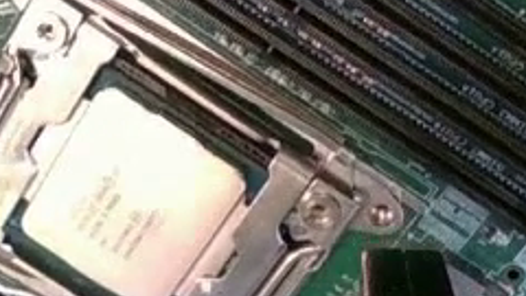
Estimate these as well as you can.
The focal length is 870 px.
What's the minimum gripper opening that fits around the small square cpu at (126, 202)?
To grasp the small square cpu at (126, 202), the gripper must open about 38 millimetres.
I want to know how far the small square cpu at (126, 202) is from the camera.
Measured from the camera, the small square cpu at (126, 202) is 187 millimetres away.
